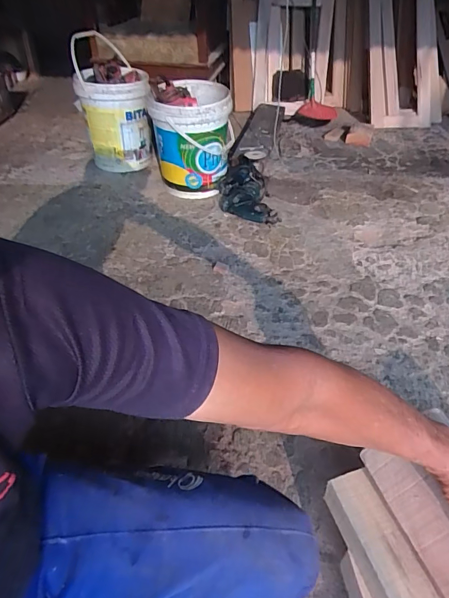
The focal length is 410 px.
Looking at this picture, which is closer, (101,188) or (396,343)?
(396,343)

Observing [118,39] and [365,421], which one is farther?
[118,39]

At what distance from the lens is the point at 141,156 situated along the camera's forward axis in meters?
1.761

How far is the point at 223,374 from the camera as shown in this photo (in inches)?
12.39

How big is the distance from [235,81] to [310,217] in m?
1.289

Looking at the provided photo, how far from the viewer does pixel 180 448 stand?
33.14 inches

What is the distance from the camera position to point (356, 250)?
1.386m

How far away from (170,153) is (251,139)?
55.8 centimetres

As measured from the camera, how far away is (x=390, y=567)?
0.521m

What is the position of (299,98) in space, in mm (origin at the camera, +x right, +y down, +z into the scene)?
(426, -1146, 2272)

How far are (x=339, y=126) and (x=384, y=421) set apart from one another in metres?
2.090

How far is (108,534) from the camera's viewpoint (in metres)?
0.457

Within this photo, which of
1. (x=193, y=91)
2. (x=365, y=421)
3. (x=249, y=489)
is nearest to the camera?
(x=365, y=421)

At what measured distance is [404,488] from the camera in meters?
0.522

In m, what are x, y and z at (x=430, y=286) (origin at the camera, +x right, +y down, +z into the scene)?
(0.633, -0.038, 1.232)

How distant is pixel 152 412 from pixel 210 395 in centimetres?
4.3

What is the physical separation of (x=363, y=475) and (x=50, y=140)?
2.089m

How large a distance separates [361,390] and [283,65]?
231.2 centimetres

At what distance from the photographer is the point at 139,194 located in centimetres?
162.7

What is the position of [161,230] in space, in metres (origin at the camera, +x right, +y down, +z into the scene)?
(-0.224, -0.246, 1.453)

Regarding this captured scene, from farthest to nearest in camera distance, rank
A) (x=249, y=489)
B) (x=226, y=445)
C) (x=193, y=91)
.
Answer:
(x=193, y=91), (x=226, y=445), (x=249, y=489)

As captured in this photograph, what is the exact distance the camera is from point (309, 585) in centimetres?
46.9
